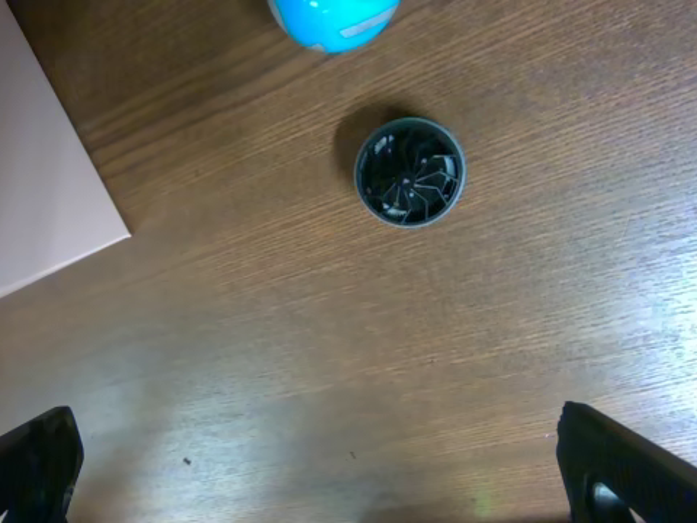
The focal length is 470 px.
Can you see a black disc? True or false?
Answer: true
